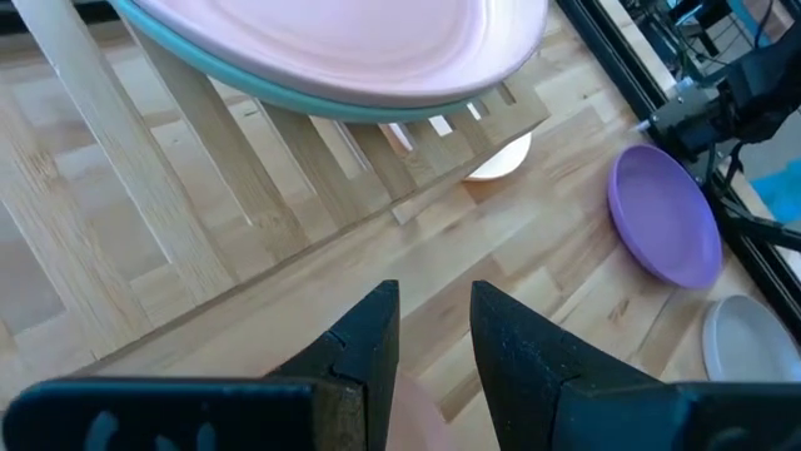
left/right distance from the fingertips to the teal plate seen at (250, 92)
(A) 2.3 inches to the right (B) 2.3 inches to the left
B

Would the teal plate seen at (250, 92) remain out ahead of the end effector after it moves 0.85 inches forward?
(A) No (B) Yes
B

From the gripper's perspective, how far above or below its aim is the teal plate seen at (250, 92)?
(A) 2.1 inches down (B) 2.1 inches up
B

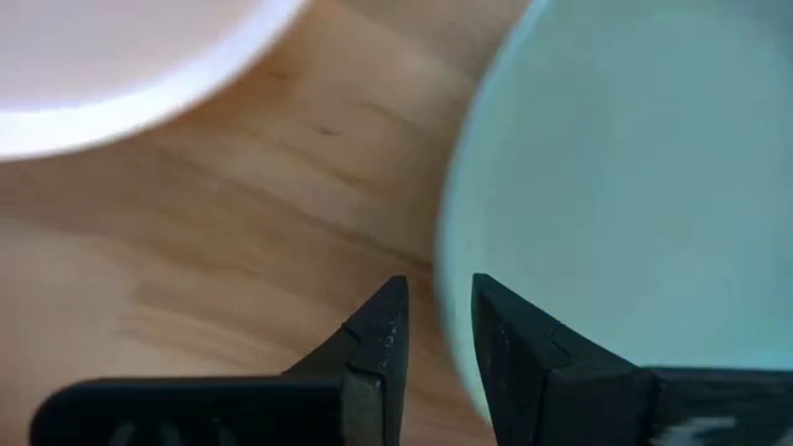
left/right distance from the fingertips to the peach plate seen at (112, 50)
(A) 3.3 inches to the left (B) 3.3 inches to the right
A

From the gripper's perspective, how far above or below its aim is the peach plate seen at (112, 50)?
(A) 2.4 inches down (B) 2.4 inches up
B

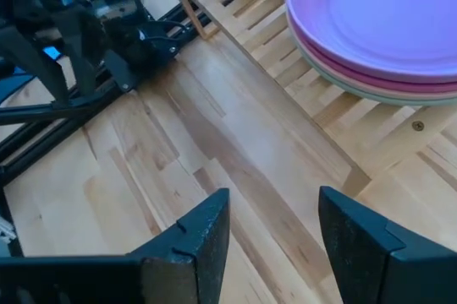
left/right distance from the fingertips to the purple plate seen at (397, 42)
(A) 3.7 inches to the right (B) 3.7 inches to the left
A

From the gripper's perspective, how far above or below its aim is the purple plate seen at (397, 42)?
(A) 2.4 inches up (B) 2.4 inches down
A

